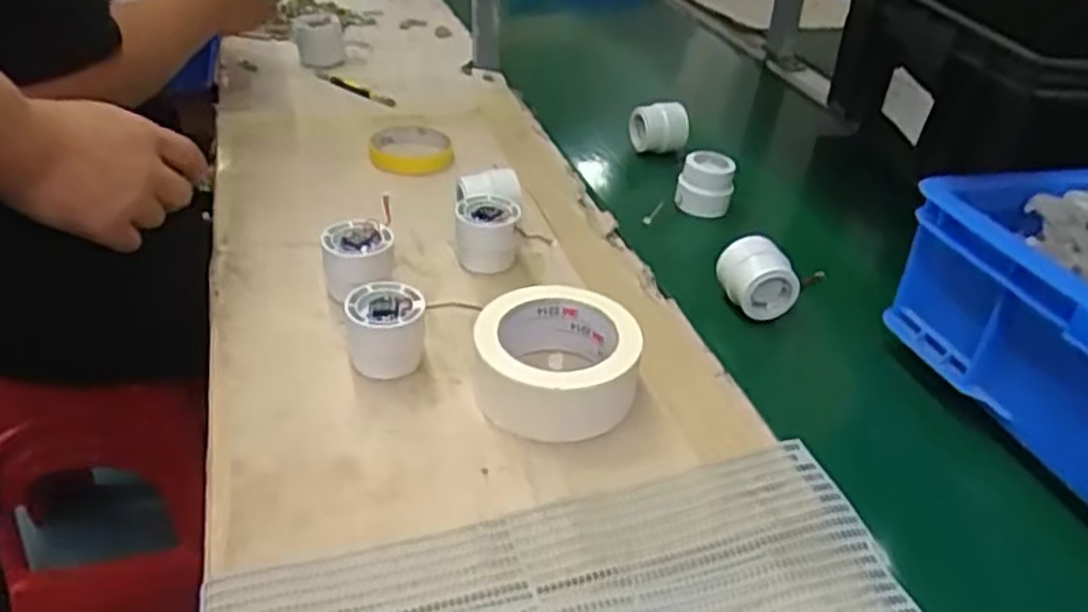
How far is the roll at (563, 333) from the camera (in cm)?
54.7
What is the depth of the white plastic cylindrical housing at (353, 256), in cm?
63.2
